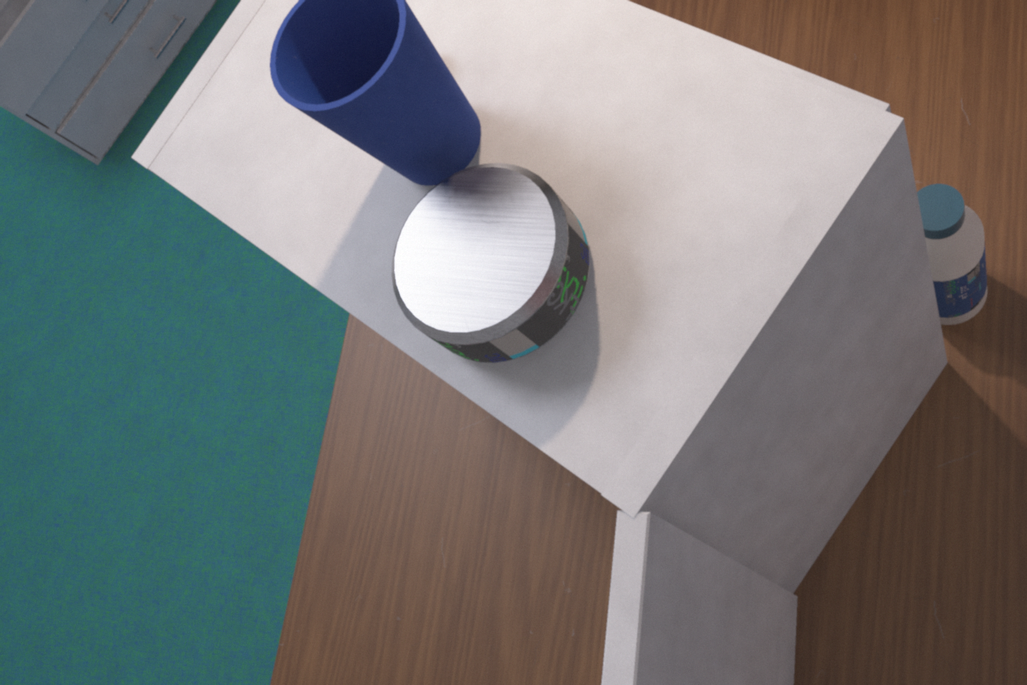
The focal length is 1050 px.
<question>Distance of the cup near <392, 105> from the lens in centimetres? Digits only.</question>
<answer>44.5</answer>
<question>Distance of the surface at <284, 542> from the lens in centimetres? Digits only.</question>
<answer>186.0</answer>
<question>Distance of the bottle near <954, 253> from the lens in centimetres? Digits only.</question>
<answer>63.1</answer>
